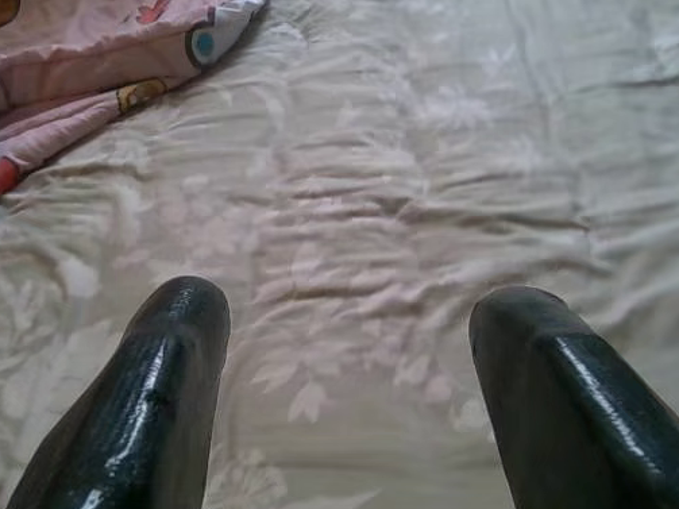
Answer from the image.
distance camera pixel (375,477) -> 13.3 inches.
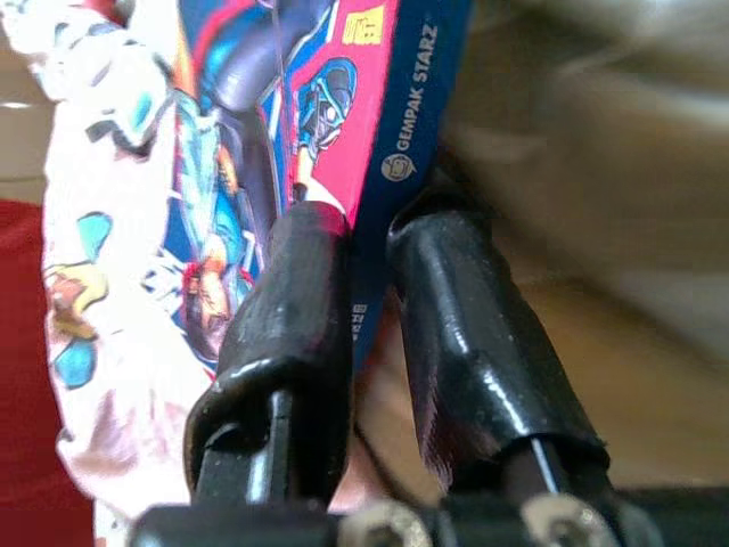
distance camera pixel (220,382) -> 2.4 inches.
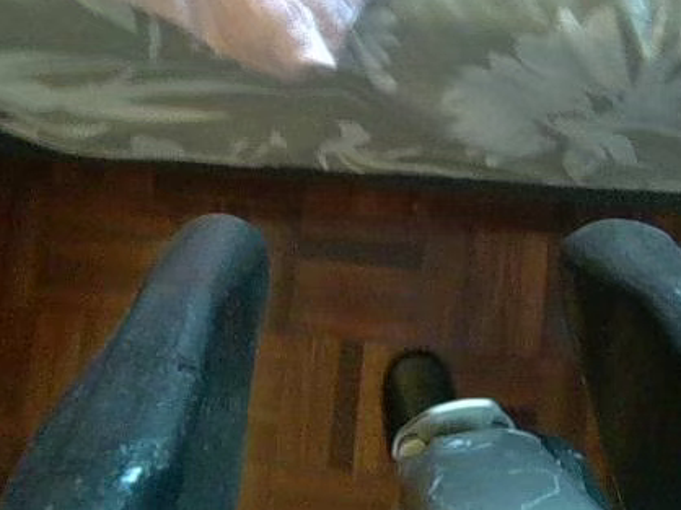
distance camera pixel (422,238) -> 26.8 inches.
